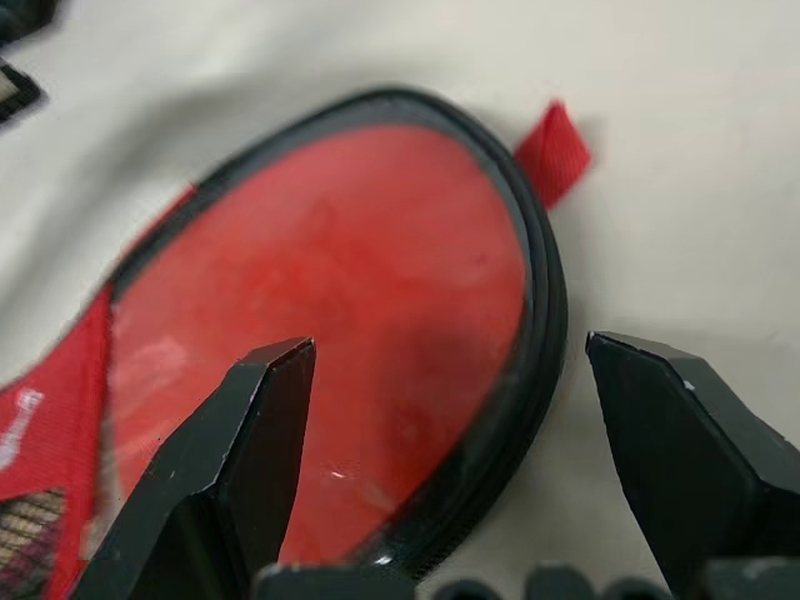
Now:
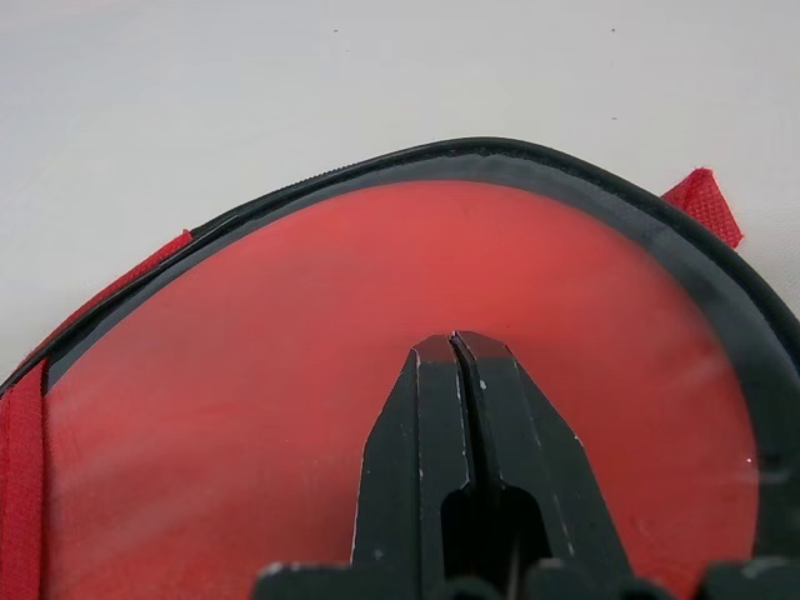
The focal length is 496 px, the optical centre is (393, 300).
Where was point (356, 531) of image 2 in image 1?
on the gripper
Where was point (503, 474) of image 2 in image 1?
on the gripper
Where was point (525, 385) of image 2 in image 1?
on the gripper
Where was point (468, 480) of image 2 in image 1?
on the gripper
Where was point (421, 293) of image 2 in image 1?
out of view
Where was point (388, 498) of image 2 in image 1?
on the gripper
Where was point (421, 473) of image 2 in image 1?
on the gripper
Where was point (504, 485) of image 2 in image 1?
on the gripper
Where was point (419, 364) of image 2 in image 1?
on the gripper
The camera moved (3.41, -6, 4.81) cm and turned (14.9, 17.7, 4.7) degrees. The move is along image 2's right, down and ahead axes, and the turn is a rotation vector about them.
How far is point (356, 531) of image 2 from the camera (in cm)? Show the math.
Same point in image 1: it moves with the camera, so can't triangulate
Estimated depth ~ 5.6 cm
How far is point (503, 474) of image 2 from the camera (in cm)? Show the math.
Same point in image 1: it moves with the camera, so can't triangulate
Estimated depth ~ 6.2 cm
